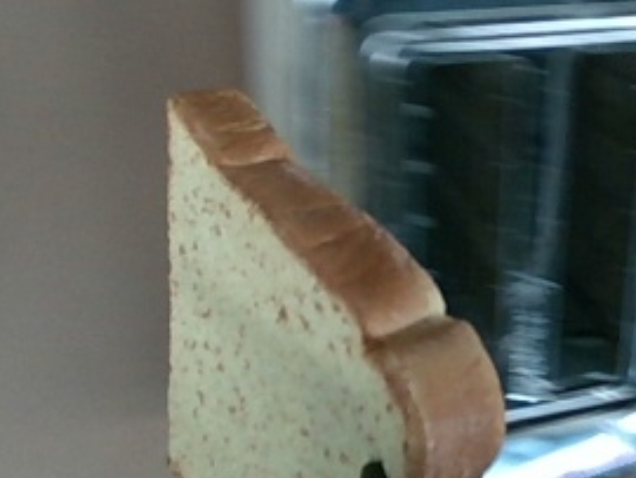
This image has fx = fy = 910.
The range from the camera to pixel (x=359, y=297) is 14.3 centimetres.
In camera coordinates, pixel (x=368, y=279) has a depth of 14.6 centimetres.
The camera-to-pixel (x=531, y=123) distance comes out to 29.1 centimetres.
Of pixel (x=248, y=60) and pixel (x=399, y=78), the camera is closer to pixel (x=399, y=78).
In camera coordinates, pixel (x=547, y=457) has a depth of 35.3 centimetres.
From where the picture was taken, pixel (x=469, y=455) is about 13.6 centimetres away.
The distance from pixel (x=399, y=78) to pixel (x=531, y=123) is 4.8 centimetres.
